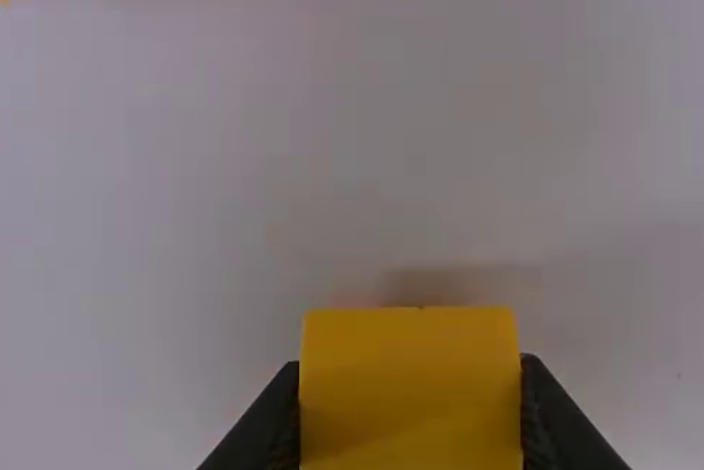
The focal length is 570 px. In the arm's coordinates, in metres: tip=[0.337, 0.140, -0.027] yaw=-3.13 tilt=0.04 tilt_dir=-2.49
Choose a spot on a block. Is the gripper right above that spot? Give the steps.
Block: at (412, 408)
Spot straight below the gripper: (409, 390)
Offset right in the picture ~ 0.000 m
Offset up in the picture ~ 0.010 m, ignoring height (the point only appears below the landing spot because of the viewpoint)
Picture right, in the arm's axes = (cos(yaw), sin(yaw)) = (cos(-3.13), sin(-3.13)) = (-1.000, -0.012)
Picture up, in the arm's axes = (-sin(yaw), cos(yaw)) = (0.012, -1.000)
Move = offset right * picture right + offset up * picture up = 0.000 * (-1.000, -0.012) + 0.010 * (0.012, -1.000) = (0.000, -0.010) m
Target = tip + move = (0.337, 0.140) + (0.000, -0.010) = (0.337, 0.130) m
Distance to move = sqrt(0.000**2 + (-0.010)**2) = 0.010 m
Lined up (within 0.02 m)? 0.010 < 0.02, so yes
